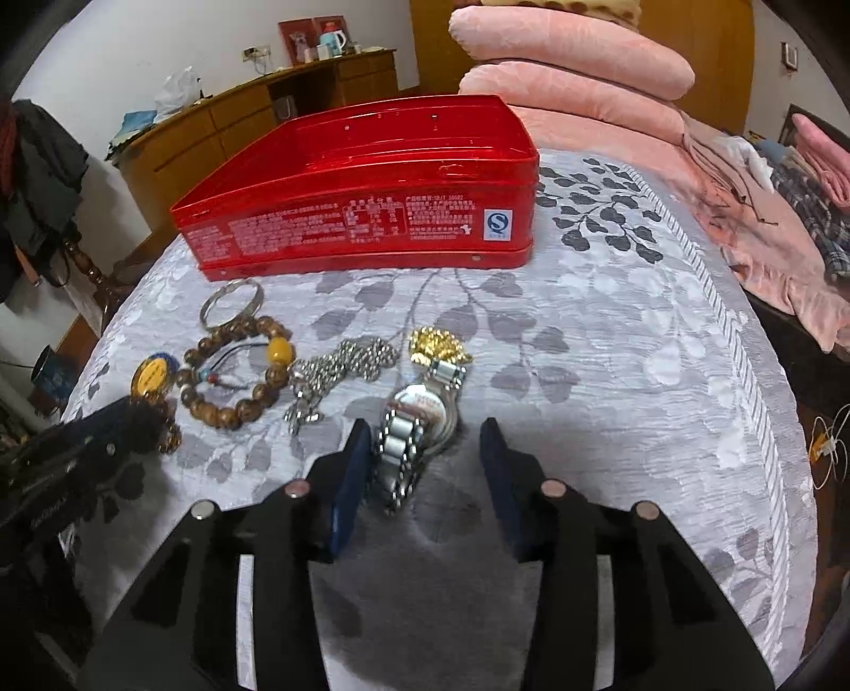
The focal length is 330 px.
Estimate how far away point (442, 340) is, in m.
0.152
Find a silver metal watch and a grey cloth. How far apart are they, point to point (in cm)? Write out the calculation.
Silver metal watch: pixel (420, 413), depth ≈ 12.3 cm
Grey cloth: pixel (627, 363), depth ≈ 13.7 cm
Difference across the image ≈ 10.1 cm
Depth difference = 13.7 - 12.3 = 1.4 cm
Total distance = √(difference across the image² + depth difference²) = √(10.1² + 1.4²) = 10.2 cm
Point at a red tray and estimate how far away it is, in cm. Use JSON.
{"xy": [429, 180], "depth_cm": 14.3}
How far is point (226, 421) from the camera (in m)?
0.128
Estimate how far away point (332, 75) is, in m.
1.480
